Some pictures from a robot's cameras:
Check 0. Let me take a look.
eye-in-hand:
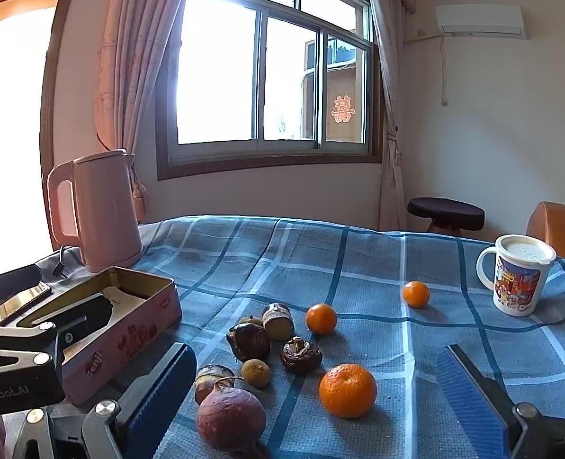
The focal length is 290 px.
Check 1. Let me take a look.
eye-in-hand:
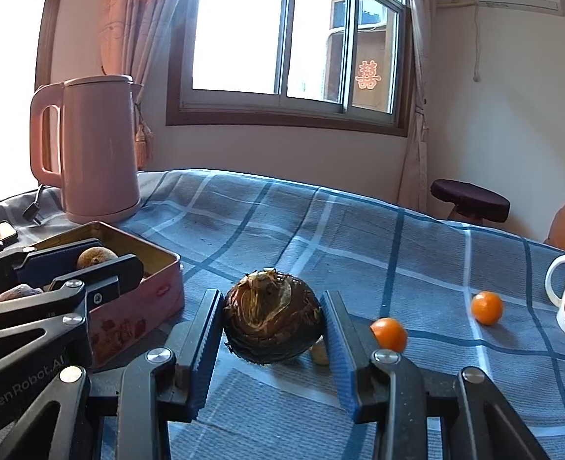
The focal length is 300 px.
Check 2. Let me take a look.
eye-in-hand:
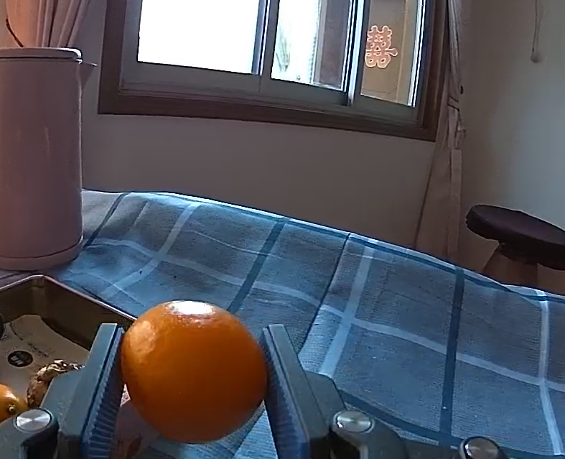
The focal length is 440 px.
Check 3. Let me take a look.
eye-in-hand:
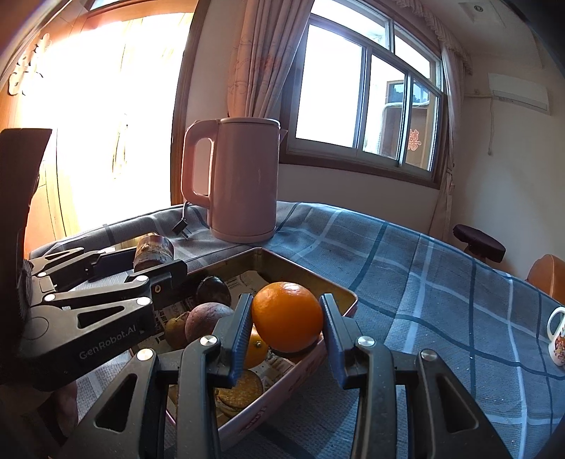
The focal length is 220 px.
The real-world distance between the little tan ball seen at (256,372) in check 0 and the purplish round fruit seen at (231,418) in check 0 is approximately 3.0 inches.
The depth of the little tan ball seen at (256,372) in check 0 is 9.1 inches.
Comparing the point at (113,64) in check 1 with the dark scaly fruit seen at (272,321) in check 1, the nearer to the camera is the dark scaly fruit seen at (272,321) in check 1.
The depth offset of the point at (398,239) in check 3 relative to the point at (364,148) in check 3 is -40.8 inches.
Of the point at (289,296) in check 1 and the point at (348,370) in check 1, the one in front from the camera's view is the point at (348,370) in check 1.
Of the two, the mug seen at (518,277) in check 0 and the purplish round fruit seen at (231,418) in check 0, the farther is the mug.
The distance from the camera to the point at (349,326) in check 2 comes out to 15.1 inches.
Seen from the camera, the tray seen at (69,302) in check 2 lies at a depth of 11.6 inches.
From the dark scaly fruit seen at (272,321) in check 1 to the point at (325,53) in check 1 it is 72.9 inches.
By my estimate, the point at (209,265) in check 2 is 17.3 inches from the camera.
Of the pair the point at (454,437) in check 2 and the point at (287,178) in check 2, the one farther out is the point at (287,178) in check 2.
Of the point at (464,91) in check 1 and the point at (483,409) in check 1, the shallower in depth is the point at (483,409) in check 1.
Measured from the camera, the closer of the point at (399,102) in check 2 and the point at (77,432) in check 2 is the point at (77,432) in check 2.
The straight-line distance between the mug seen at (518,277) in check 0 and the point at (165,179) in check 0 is 51.9 inches.
